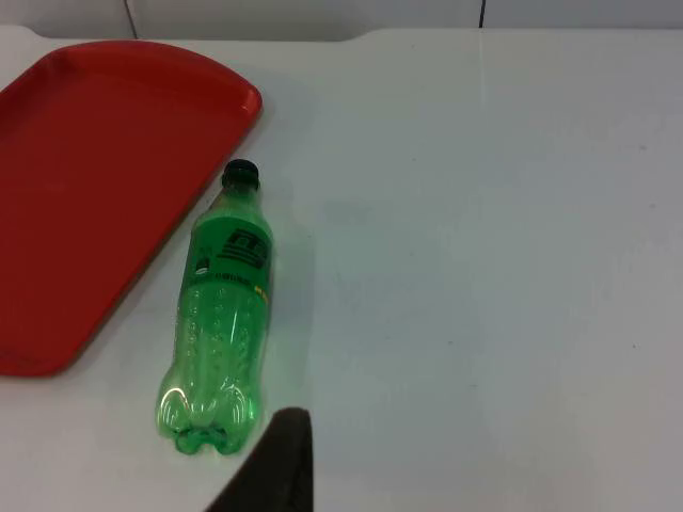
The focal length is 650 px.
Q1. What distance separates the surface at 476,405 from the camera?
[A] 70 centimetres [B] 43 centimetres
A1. [B] 43 centimetres

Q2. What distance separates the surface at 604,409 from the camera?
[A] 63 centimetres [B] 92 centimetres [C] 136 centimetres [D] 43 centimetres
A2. [D] 43 centimetres

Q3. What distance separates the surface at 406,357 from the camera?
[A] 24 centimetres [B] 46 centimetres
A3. [B] 46 centimetres

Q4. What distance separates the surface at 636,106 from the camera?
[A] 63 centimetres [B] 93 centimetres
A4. [A] 63 centimetres

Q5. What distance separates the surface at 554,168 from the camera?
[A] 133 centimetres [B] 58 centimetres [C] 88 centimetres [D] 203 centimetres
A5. [B] 58 centimetres

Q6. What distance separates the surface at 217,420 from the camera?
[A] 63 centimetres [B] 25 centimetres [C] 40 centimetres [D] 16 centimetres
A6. [C] 40 centimetres

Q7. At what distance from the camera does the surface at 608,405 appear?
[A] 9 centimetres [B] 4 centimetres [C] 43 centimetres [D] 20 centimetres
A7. [C] 43 centimetres

